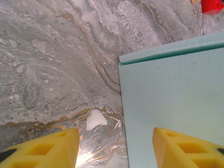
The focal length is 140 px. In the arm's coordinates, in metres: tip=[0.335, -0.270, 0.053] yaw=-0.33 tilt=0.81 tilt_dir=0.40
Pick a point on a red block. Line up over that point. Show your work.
Red block: pixel (211, 6)
Going straight down, the gripper lands at: (90, 125)
Offset right in the image ≈ 0.246 m
Offset up in the image ≈ 0.193 m
Image right, in the arm's axes = (cos(yaw), sin(yaw)) = (cos(-0.33), sin(-0.33)) = (0.946, -0.324)
Image up, in the arm's axes = (-sin(yaw), cos(yaw)) = (0.324, 0.946)
Move = offset right × image right + offset up × image up = 0.246 × (0.946, -0.324) + 0.193 × (0.324, 0.946) = (0.295, 0.103) m
Target = tip + move = (0.335, -0.270) + (0.295, 0.103) = (0.630, -0.167) m
Distance to move = √(0.295² + 0.103²) = 0.312 m
Lined up already (within 0.02 m)? 0.312 ≥ 0.02, so no
